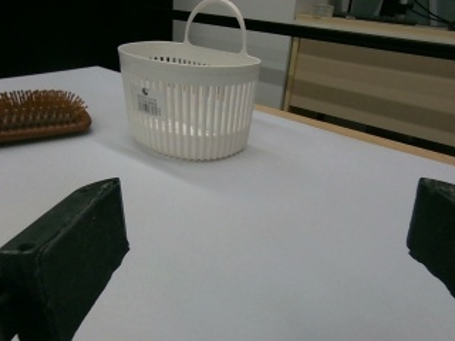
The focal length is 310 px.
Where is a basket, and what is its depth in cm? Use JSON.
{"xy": [189, 81], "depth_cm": 28.6}
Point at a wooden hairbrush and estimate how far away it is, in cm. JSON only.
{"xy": [3, 117], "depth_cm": 33.1}
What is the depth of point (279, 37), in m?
1.450
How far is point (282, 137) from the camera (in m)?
0.416
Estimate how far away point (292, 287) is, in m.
0.195
